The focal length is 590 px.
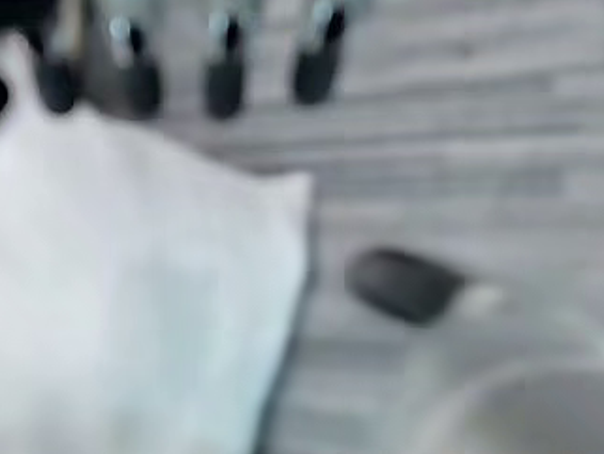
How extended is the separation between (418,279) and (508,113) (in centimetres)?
16.9

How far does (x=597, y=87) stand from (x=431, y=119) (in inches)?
5.20

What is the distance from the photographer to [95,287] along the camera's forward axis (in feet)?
1.434

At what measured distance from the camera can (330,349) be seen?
0.553 metres

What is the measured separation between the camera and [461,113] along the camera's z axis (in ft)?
1.874

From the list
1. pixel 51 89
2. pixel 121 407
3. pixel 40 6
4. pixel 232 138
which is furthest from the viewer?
pixel 232 138

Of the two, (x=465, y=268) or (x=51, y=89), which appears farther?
(x=465, y=268)

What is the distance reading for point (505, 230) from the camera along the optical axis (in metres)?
0.548

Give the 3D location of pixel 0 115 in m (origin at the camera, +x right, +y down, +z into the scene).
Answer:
(-0.038, -0.014, 0.070)

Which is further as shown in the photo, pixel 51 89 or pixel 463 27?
pixel 463 27

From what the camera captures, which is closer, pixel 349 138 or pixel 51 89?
pixel 51 89

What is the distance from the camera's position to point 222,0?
0.128 meters

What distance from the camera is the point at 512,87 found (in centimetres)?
56.7

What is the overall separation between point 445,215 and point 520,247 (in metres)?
0.064

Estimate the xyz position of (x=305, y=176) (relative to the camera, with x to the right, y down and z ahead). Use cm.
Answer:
(0.3, -5.0, 58.3)

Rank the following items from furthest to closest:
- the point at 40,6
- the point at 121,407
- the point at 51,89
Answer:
the point at 121,407 → the point at 51,89 → the point at 40,6

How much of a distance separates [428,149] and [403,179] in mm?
35

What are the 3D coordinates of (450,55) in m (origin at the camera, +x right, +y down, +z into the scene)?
(0.135, -0.160, 0.582)

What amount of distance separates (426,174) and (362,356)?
0.174 m

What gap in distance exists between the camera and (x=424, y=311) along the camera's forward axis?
0.525 metres

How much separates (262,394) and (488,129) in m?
0.309

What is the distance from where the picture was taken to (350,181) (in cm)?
57.7

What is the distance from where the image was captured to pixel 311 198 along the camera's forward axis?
580 millimetres
